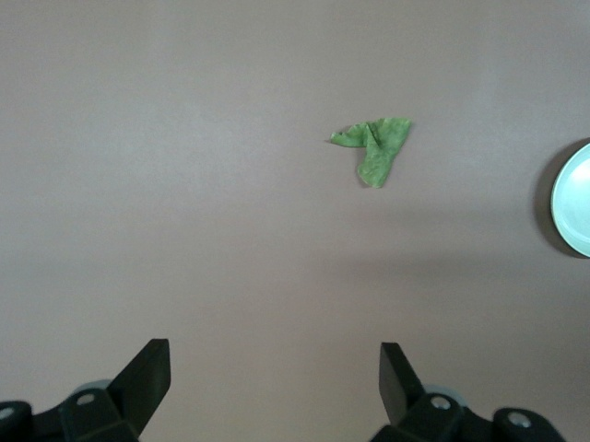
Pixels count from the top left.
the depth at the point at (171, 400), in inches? 25.4 in
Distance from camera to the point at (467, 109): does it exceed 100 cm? no
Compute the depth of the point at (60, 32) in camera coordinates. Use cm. 57.1 cm
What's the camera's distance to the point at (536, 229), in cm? 58.5 cm
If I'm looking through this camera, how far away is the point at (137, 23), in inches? 22.3 in
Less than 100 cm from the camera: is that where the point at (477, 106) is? yes
